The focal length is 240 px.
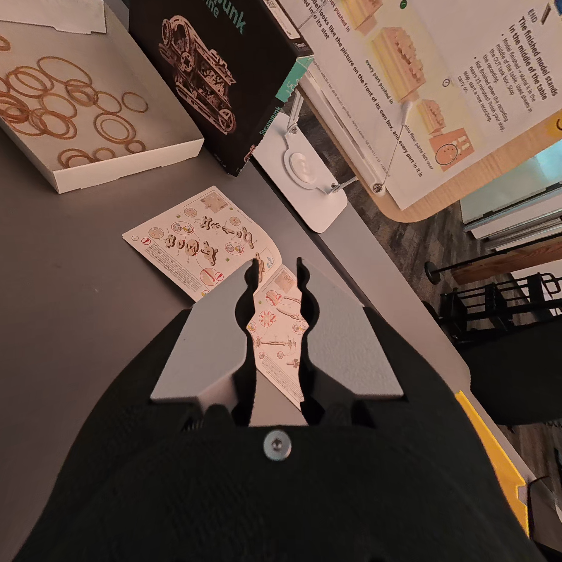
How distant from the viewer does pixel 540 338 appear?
63.6 cm

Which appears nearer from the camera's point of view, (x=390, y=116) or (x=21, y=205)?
(x=21, y=205)

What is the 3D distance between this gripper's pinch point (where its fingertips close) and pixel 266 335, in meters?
0.176

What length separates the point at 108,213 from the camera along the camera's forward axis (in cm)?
24.6

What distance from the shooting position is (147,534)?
39mm

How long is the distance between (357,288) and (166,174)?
36.1 cm

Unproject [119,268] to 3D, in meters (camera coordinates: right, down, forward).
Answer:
(-0.162, -0.013, 0.237)

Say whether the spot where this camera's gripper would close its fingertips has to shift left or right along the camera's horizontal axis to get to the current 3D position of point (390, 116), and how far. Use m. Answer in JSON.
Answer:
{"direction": "right", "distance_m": 0.131}

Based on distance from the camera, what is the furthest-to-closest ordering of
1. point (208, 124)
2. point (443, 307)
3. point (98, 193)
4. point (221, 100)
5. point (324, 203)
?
1. point (443, 307)
2. point (324, 203)
3. point (208, 124)
4. point (221, 100)
5. point (98, 193)

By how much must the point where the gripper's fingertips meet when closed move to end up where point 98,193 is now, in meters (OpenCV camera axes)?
(-0.189, -0.079, 0.093)

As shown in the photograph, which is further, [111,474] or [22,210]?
[22,210]

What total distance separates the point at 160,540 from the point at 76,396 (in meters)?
0.220

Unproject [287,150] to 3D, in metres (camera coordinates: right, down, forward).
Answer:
(0.013, -0.240, 0.433)

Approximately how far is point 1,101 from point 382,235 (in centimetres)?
212.9

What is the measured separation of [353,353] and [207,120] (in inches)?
13.77

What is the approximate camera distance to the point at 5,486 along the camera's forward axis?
16.1cm

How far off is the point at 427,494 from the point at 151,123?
1.321ft

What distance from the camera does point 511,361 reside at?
69.6 cm

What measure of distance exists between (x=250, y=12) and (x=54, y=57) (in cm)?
22.4

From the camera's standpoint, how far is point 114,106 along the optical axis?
0.281m

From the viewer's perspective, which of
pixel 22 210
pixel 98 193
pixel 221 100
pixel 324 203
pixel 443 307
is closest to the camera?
pixel 22 210

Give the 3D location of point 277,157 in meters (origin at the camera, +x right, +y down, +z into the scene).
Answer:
(-0.005, -0.220, 0.420)

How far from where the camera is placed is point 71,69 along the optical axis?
26.5 cm

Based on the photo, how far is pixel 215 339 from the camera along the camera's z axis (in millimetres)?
80

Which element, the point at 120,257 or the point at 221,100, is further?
the point at 221,100

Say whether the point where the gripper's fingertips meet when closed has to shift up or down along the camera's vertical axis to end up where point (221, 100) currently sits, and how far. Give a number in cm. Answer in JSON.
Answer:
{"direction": "up", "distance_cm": 20.1}

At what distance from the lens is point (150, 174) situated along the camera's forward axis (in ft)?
0.929
